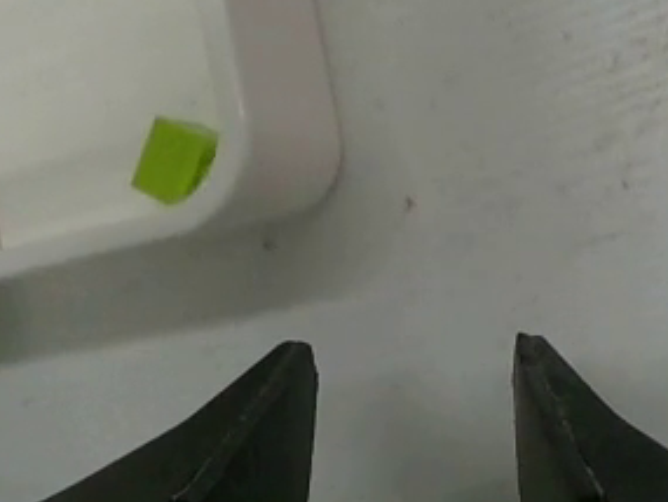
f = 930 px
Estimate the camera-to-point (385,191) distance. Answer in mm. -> 189 mm
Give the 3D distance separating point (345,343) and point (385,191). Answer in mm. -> 33 mm
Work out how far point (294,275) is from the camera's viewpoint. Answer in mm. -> 199 mm
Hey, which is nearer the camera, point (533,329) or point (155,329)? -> point (533,329)
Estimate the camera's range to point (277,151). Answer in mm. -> 151 mm
